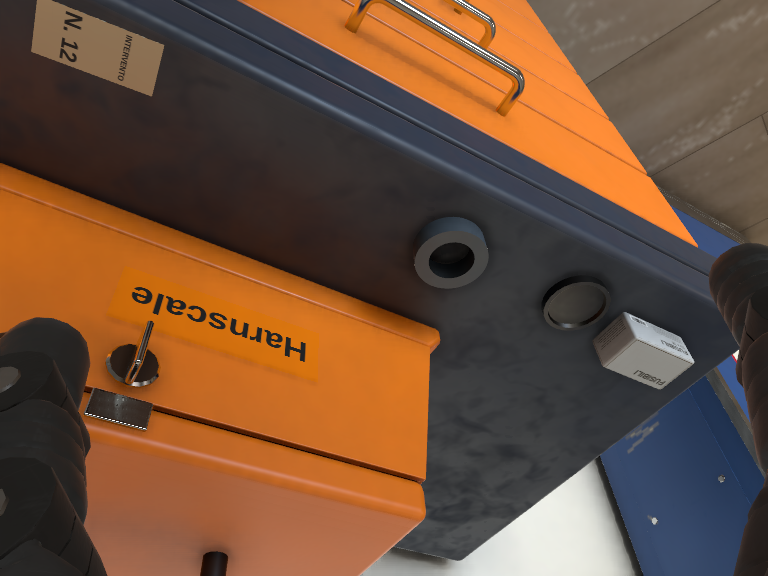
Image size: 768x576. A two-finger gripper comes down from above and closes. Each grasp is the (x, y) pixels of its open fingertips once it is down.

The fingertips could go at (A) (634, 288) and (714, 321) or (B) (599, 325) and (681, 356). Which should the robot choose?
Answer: B

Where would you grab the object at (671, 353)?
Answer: [[586, 364], [693, 319]]

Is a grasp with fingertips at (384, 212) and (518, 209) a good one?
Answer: No

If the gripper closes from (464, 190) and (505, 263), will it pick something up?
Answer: No

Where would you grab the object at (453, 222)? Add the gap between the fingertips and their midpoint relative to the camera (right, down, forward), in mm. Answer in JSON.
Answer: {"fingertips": [[399, 248], [498, 236]], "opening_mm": 65, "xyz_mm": [43, -30, 416]}

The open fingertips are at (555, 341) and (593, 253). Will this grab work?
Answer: Yes

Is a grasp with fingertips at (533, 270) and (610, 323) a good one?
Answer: No

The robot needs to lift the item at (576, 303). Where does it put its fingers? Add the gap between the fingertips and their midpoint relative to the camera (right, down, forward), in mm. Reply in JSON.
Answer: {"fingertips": [[528, 317], [622, 282]], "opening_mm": 70, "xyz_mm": [138, 9, 460]}

